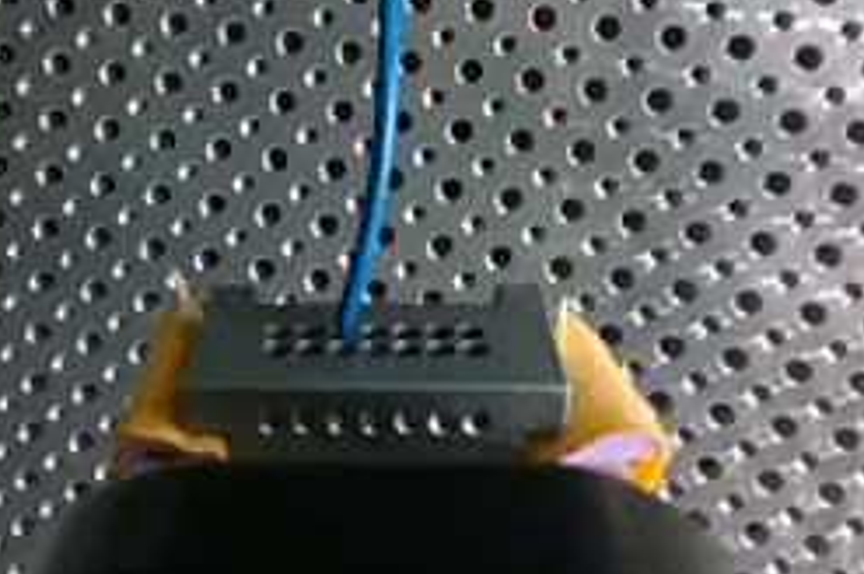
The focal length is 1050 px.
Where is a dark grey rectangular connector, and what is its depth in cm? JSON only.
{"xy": [445, 386], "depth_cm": 11.1}
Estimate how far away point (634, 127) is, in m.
0.336
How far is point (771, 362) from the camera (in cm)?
34.5
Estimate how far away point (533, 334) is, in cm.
12.0
